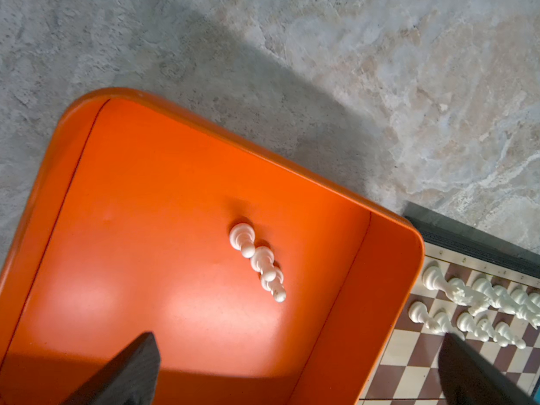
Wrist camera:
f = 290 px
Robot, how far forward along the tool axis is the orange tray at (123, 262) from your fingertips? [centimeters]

approximately 6.7 centimeters

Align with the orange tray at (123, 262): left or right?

left

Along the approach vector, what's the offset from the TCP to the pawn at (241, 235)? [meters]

approximately 0.084 meters

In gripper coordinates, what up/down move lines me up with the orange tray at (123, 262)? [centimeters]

2.5 centimeters down

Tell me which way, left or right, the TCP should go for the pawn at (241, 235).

left

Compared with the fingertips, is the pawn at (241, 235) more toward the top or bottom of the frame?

top

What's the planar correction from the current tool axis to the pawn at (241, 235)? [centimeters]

3.2 centimeters left / 2.0 centimeters down

